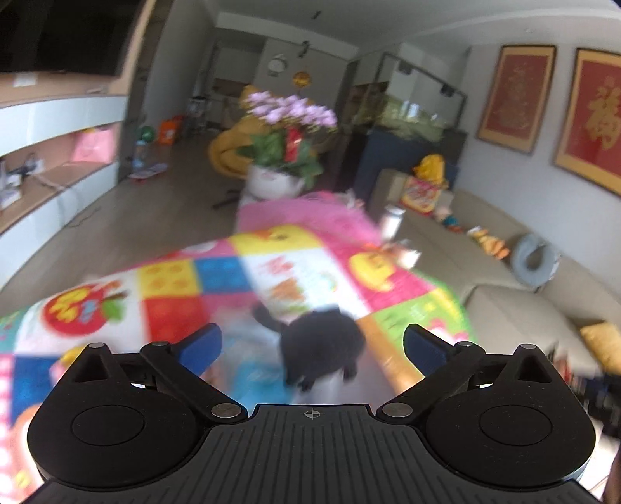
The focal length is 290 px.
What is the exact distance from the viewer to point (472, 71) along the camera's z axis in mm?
2235

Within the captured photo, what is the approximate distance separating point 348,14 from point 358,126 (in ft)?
8.285

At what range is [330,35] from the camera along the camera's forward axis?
426.5 centimetres

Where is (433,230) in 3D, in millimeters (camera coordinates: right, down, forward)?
(752, -158, 1673)

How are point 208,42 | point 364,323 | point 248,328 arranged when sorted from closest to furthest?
point 248,328
point 364,323
point 208,42

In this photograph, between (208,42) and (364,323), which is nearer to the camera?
(364,323)

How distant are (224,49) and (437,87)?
14.183 feet

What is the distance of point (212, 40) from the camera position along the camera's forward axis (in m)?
4.241

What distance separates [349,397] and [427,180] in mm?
2055

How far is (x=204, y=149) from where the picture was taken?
372.0cm

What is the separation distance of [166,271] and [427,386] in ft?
1.489

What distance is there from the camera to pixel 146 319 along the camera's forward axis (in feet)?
1.123

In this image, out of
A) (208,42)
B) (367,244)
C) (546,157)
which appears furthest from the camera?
(208,42)

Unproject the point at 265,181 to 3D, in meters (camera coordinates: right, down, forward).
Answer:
(-0.188, -0.306, 1.165)

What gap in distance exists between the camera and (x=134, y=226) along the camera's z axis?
59.17 inches

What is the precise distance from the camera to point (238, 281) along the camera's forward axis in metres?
0.485

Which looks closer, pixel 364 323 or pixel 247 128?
pixel 364 323

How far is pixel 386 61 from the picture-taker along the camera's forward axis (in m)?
2.377

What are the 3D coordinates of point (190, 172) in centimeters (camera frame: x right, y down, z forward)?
(-120.6, -84.0, 266.6)

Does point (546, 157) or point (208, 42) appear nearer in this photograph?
point (546, 157)

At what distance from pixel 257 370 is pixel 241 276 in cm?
23.6

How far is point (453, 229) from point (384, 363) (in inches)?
66.20

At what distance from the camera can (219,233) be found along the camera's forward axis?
175.8 centimetres
